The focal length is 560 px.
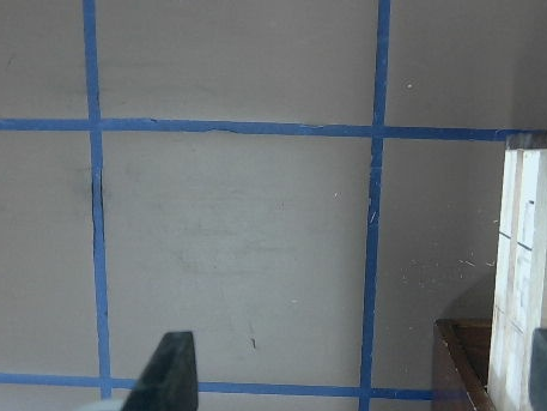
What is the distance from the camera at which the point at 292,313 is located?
1.641ft

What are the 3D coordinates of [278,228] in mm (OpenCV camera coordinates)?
(4, 20, 488)

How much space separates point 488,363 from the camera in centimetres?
40.8

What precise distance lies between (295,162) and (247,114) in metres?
0.057

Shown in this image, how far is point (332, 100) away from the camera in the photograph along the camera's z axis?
462 millimetres

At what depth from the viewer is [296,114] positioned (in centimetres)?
46.8

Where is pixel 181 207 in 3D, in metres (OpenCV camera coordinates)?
(-0.079, 0.002, 0.493)

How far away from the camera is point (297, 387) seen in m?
0.513

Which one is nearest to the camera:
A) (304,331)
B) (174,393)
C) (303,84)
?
(174,393)

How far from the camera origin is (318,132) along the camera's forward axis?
0.469 m

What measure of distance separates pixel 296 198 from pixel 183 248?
109 millimetres

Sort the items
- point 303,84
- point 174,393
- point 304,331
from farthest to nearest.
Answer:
point 304,331 > point 303,84 > point 174,393

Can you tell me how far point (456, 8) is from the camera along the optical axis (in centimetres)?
43.9

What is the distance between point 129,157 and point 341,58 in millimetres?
198

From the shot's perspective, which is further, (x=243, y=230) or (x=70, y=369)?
(x=70, y=369)

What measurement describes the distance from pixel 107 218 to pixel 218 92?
5.81 inches

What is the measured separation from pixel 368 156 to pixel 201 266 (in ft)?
0.573

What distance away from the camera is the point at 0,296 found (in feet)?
1.729

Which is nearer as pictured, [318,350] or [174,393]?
[174,393]

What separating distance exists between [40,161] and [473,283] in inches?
15.34

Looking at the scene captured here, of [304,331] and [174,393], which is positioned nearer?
[174,393]

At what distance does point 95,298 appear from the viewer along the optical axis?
0.518m

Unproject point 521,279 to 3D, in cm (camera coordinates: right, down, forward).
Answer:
(14.5, 4.4, 31.7)
